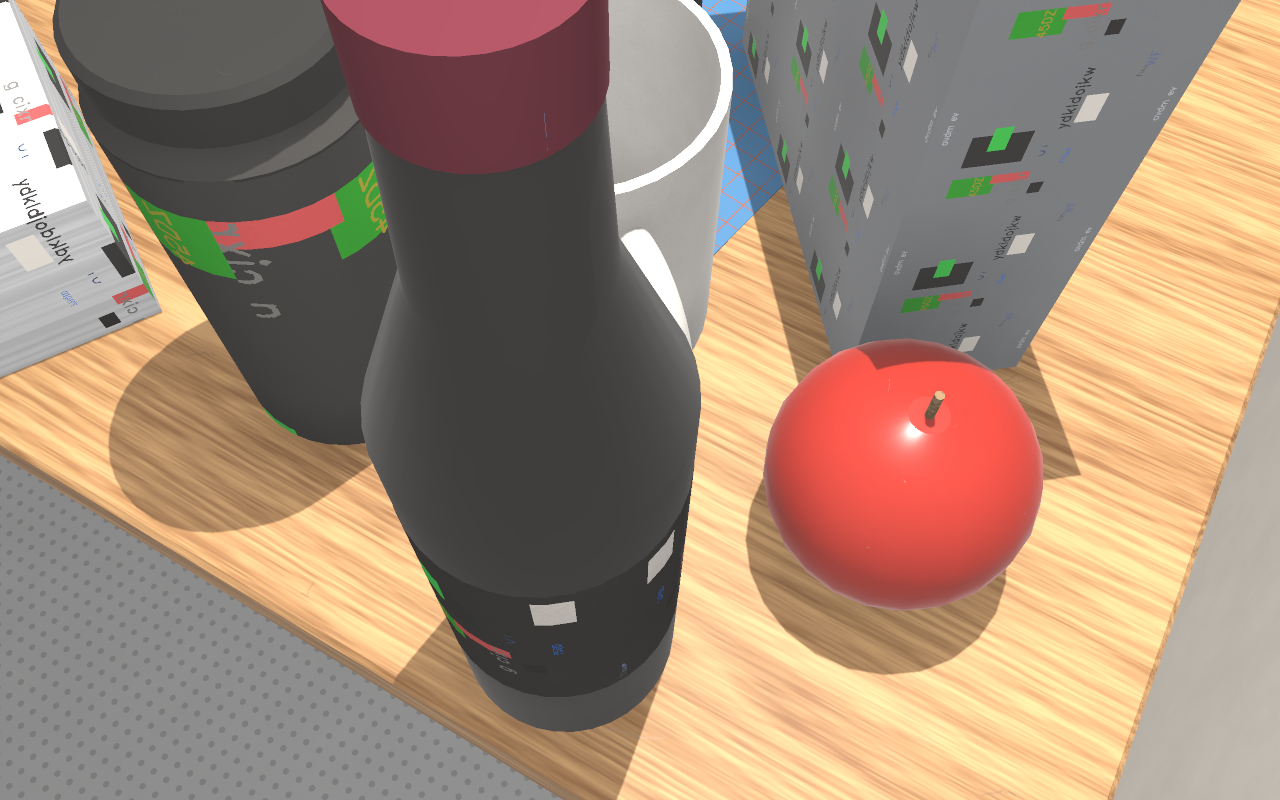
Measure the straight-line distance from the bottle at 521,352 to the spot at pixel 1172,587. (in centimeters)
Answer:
approximately 25.1 centimetres
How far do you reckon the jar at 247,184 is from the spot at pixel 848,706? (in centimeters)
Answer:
approximately 20.6 centimetres
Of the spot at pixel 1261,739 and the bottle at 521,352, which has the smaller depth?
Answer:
the bottle at 521,352
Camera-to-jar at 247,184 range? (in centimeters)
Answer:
approximately 22.9 centimetres
